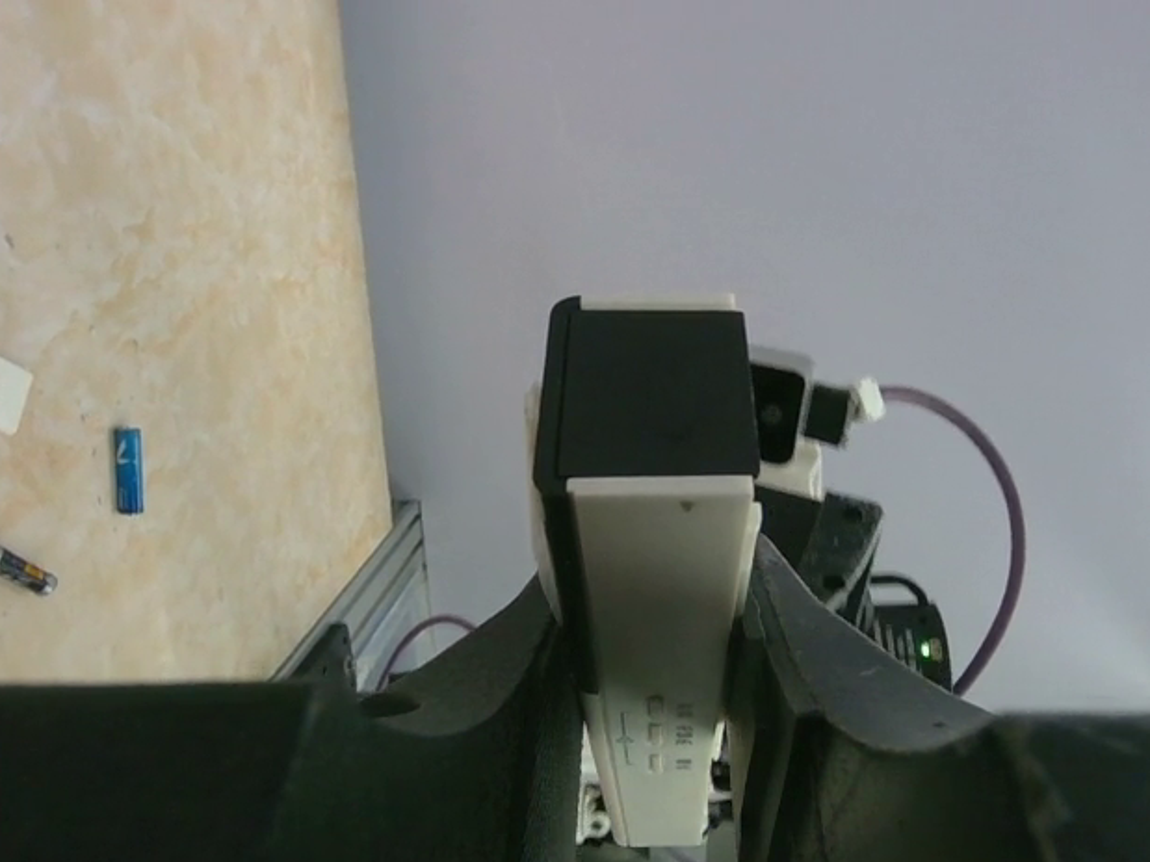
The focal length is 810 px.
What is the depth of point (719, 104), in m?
0.709
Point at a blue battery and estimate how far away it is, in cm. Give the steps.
Pixel: (127, 435)
Opposite edges: (128, 428), (128, 513)
Apparent span = 513 - 428 = 85 px
Actual span ≈ 4.3 cm
Distance = focal length × actual span / apparent span = 810 × 4.3 / 85 = 41.0 cm
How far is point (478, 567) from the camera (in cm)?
86.9
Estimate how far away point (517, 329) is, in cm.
78.0
